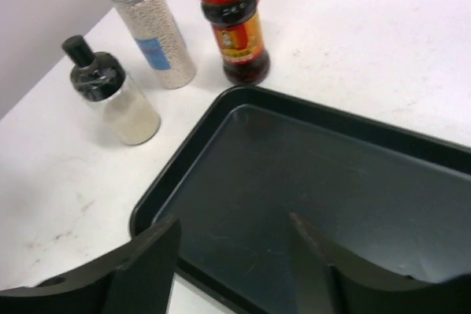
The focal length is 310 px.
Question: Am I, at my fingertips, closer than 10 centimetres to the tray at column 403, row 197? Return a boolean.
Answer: False

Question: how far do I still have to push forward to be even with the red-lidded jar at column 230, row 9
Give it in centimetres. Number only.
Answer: 27.4

